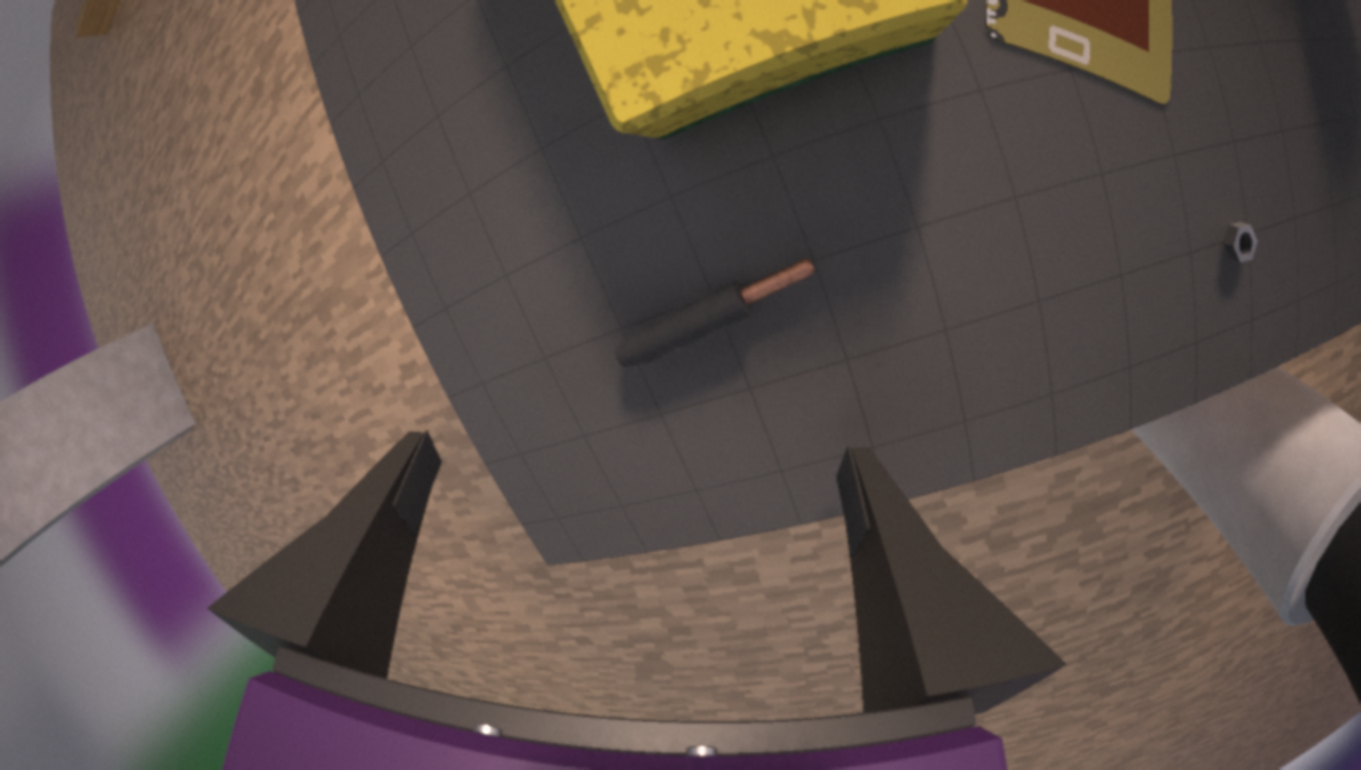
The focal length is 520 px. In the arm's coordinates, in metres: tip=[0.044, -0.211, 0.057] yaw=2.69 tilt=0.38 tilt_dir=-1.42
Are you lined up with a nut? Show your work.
Nut: pixel (1246, 241)
Where the gripper would land: (656, 416)
Offset right in the image ≈ 0.164 m
Offset up in the image ≈ 0.075 m
Image right, in the arm's axes = (cos(yaw), sin(yaw)) = (cos(2.69), sin(2.69)) = (-0.900, 0.436)
Image up, in the arm's axes = (-sin(yaw), cos(yaw)) = (-0.436, -0.900)
Move = offset right × image right + offset up × image up = 0.164 × (-0.900, 0.436) + 0.075 × (-0.436, -0.900) = (-0.180, 0.004) m
Goal = tip + move = (0.044, -0.211) + (-0.180, 0.004) = (-0.136, -0.207) m
Distance to move = √((-0.180)² + 0.004²) = 0.180 m
Lined up (within 0.02 m)? 0.180 ≥ 0.02, so no
